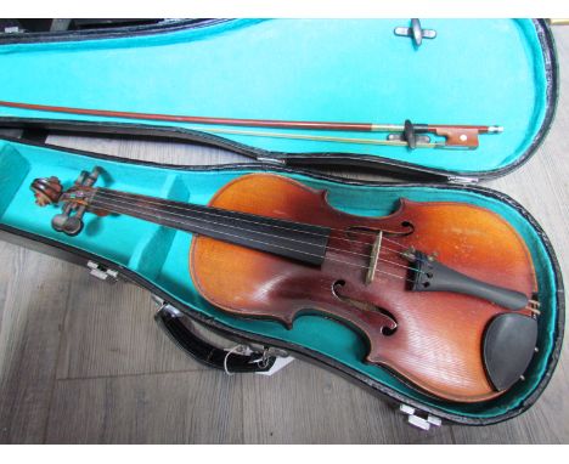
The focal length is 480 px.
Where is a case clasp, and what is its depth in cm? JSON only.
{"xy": [416, 32], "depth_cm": 62.6}
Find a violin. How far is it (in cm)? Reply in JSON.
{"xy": [353, 272], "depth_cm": 54.0}
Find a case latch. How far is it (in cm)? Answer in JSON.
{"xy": [420, 419], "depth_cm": 51.6}
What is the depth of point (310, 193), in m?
0.590
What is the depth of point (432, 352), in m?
0.508
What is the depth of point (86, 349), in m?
0.656
